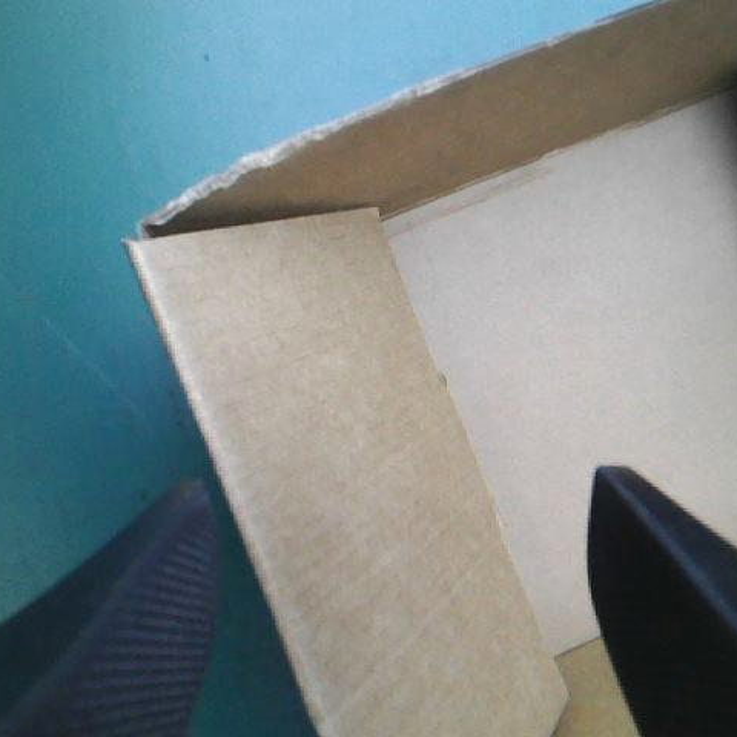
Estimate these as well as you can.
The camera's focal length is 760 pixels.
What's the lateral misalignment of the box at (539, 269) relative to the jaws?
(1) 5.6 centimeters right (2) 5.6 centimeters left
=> 1
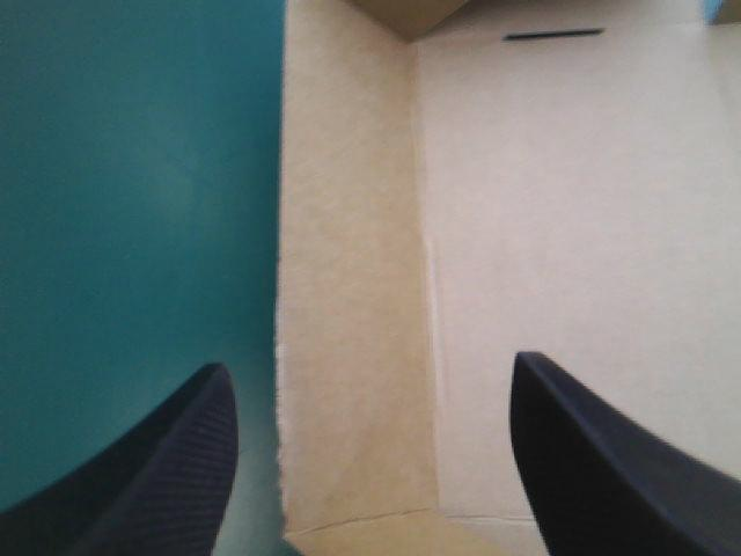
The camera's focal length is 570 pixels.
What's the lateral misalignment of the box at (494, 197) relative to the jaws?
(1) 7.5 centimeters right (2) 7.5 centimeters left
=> 1
